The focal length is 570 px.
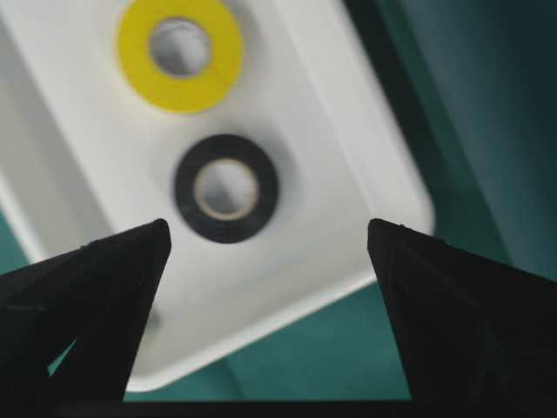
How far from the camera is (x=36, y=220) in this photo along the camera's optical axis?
311mm

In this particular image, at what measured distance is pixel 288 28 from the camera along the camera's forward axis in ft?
1.163

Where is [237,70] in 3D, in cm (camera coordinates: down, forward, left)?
(-8.7, 33.2, 2.3)

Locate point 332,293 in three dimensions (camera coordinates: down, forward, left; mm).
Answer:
(44, 331, -33)

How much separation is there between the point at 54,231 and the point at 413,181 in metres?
0.206

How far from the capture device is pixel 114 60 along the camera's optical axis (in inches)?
13.48

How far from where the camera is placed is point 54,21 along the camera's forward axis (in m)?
0.337

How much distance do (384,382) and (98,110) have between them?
256 mm

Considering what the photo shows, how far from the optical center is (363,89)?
320 millimetres

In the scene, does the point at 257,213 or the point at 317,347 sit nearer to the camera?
the point at 257,213

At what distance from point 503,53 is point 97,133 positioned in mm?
257

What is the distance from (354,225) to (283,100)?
0.093 metres

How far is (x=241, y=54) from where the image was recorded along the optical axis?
0.332 m

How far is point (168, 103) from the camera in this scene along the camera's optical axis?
0.329 m

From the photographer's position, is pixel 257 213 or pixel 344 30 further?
pixel 257 213

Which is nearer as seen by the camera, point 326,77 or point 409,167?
point 409,167

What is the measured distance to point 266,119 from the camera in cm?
35.7

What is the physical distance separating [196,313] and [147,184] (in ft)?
0.284

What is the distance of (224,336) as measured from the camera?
322 millimetres

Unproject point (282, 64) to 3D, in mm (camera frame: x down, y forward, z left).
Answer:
(-97, 356, -4)

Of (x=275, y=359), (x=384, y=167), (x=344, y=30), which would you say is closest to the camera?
(x=344, y=30)

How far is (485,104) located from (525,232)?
0.087m

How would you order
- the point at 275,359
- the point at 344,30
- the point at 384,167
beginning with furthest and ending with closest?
the point at 275,359
the point at 384,167
the point at 344,30
